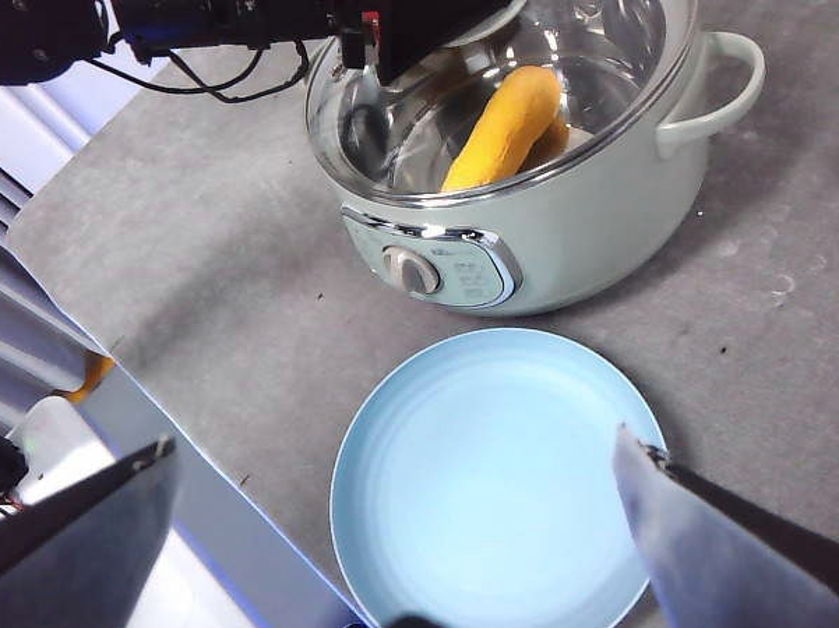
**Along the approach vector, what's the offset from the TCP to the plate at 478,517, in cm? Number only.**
19.5

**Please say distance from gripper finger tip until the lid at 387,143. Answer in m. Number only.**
0.383

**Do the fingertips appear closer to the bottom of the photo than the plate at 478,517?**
no

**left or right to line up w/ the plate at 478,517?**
right

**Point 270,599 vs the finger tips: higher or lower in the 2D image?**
lower

